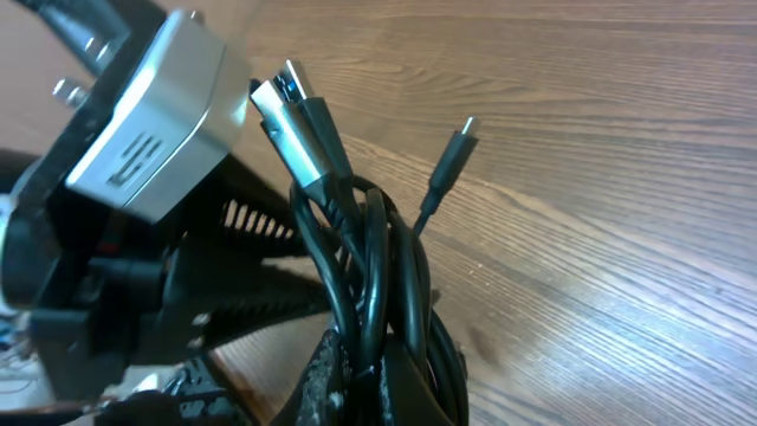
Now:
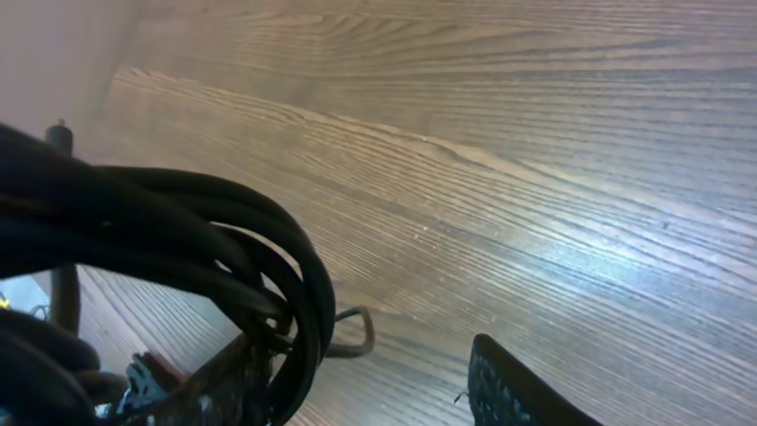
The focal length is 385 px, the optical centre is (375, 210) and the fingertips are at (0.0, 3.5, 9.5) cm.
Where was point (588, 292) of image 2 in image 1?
[636, 345]
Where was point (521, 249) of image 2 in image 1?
[572, 296]
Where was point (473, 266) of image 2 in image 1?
[525, 307]
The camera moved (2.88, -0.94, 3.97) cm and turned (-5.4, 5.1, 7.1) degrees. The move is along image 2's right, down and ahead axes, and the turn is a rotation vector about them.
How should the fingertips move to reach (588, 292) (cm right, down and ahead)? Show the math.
Match in image 1: (636, 345)
Lens distortion: small
Without the rotation = (636, 345) rotated by (5.4, -5.1, -7.1) degrees = (595, 271)
Disparity in y = 271 - 292 = -21 px
Pixels from centre = 271 - 210 = 61 px
Depth = (focal length * move down - pixels from centre * move ahead) / disparity = (385 * (-0.94) - 61 * 3.97) / (-21) = (-361.9 - 242.17) / (-21) = -604.07 / (-21) = 28.8 cm
Right of the camera ≈ 16.1 cm
Down from the camera ≈ 6.2 cm
From the fingertips = (right, down, depth) - fingertips = (16.1, 6.2, 28.8) - (0.0, 3.5, 9.5) = (16.1, 2.7, 19.3) cm
Is that point where the fingertips would close? no
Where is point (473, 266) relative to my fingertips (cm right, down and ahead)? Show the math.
Match in image 1: (525, 307)
Lens distortion: small
Without the rotation = (525, 307) rotated by (5.4, -5.1, -7.1) degrees = (493, 251)
Disparity in x = 493 - 473 = 20 px
Pixels from centre = 493 - 375 = 118 px
Depth = (focal length * move right - pixels from centre * move ahead) / disparity = (385 * 2.88 - 118 * 3.97) / 20 = (1108.8 - 468.46) / 20 = 640.34 / 20 = 32.0 cm
Right of the camera = (x - centre x) * depth / focal length = (473 - 375) * 32.0 / 385 = 8.1 cm
Down from the camera = (y - centre y) * depth / focal length = (266 - 210) * 32.0 / 385 = 4.7 cm
From the fingertips = (right, down, depth) - fingertips = (8.1, 4.7, 32.0) - (0.0, 3.5, 9.5) = (8.1, 1.2, 22.5) cm
Is that point where the fingertips would close? no
